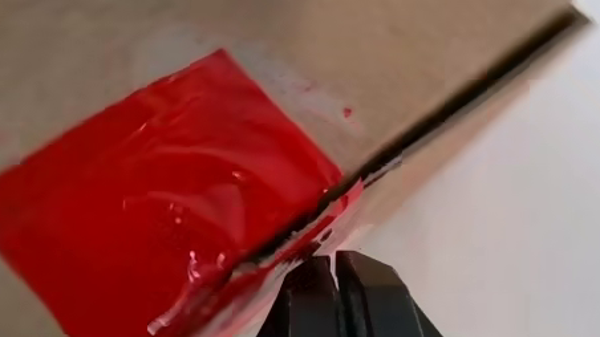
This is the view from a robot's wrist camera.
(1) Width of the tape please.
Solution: 4.2cm
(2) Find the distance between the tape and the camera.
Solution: 6.7cm
